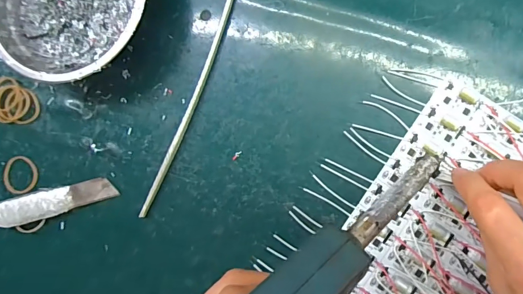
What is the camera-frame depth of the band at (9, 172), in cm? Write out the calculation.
Edges: (20, 155), (20, 195)
Physical size parallel to the image plane ≈ 3.3 cm
Size in the image = 195 - 155 = 40 px
Focal length ≈ 370 px
Distance from the camera = focal length · physical size / size in the image = 370 · 3.3 / 40 = 30.5 cm
